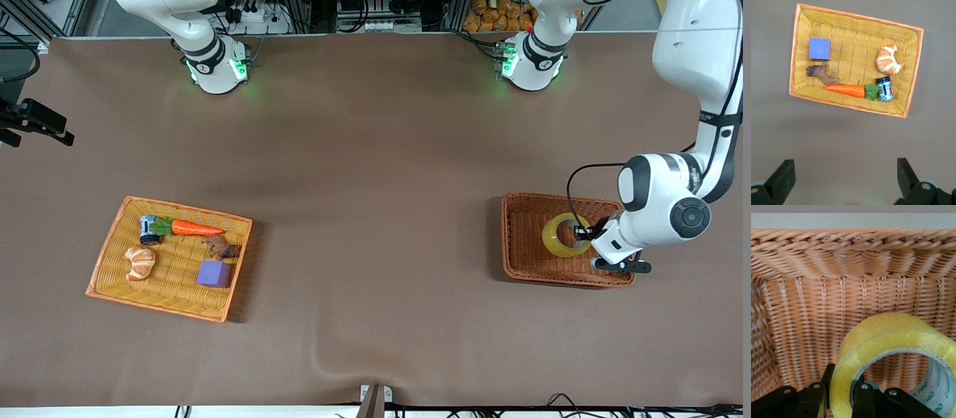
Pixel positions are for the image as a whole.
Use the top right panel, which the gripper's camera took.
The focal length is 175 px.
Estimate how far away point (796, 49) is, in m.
0.54
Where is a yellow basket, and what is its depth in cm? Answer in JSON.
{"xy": [800, 47], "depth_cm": 55.6}
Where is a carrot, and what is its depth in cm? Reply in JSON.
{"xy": [844, 89], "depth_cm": 59.4}
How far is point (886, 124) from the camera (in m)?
0.63
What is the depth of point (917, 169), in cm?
65.0
